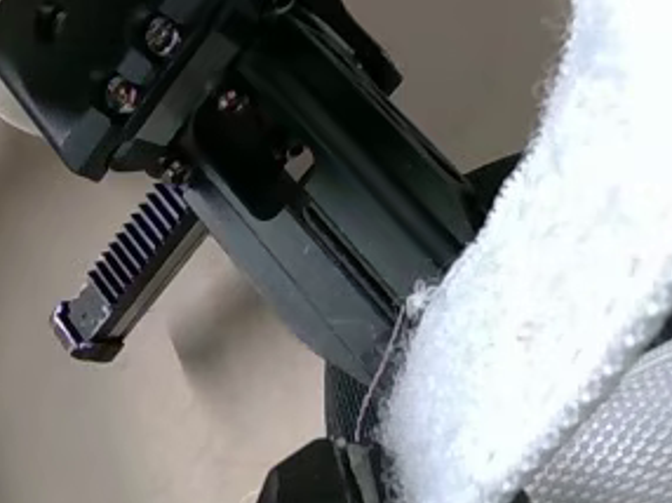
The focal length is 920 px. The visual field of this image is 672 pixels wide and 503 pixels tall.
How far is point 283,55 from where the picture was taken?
0.138 meters

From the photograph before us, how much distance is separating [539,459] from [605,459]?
0.050 m

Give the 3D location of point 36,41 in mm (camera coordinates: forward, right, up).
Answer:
(133, -42, 29)

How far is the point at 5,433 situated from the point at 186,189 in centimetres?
12.3

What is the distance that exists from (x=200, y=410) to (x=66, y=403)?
0.140 ft

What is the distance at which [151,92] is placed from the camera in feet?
0.418

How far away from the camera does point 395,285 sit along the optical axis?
12.3 centimetres

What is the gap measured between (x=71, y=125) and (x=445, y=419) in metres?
0.081

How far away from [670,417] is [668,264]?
5.8cm

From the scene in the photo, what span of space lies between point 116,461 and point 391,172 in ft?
0.390

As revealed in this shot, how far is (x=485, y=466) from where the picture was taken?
6.4cm

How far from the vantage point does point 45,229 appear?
248 millimetres

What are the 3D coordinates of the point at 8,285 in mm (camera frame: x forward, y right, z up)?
(250, -90, -9)

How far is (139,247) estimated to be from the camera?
0.549ft

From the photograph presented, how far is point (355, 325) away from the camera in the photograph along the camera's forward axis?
12.6 centimetres

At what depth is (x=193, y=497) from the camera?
0.198m

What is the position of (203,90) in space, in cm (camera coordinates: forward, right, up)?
(13.6, -1.9, 2.3)

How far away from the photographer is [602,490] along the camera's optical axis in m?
0.105
